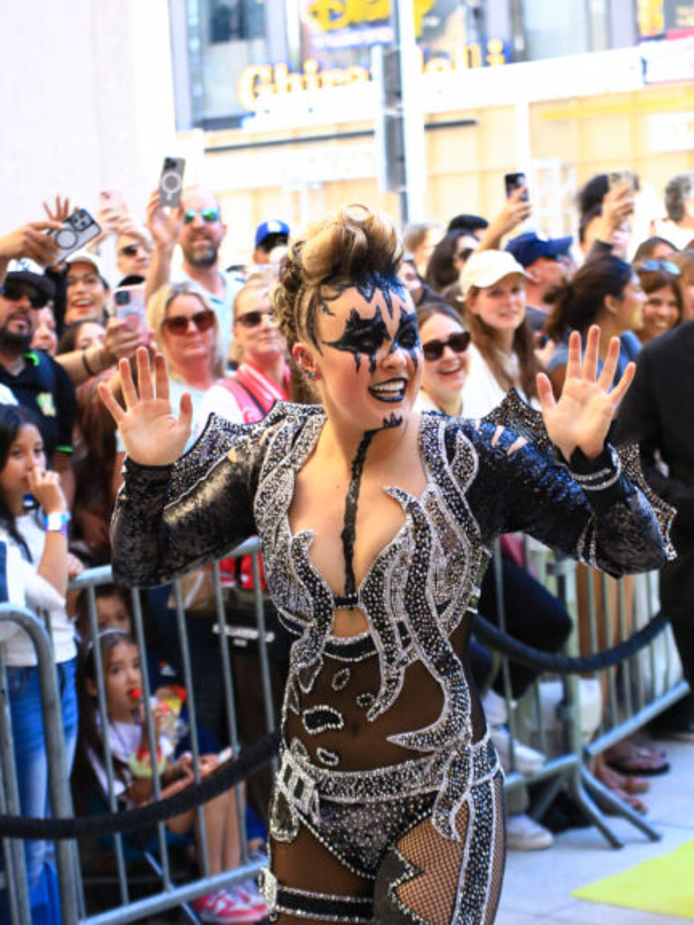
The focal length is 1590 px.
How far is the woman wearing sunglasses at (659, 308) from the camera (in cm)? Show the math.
Edges: (647, 261), (649, 342)
Physical size ≈ 38.3 cm
Apparent size = sqrt((649 - 647)^2 + (342 - 261)^2) = 81 px
Depth = focal length * physical size / apparent size = 1590 * 38.3 / 81 = 751.8 cm
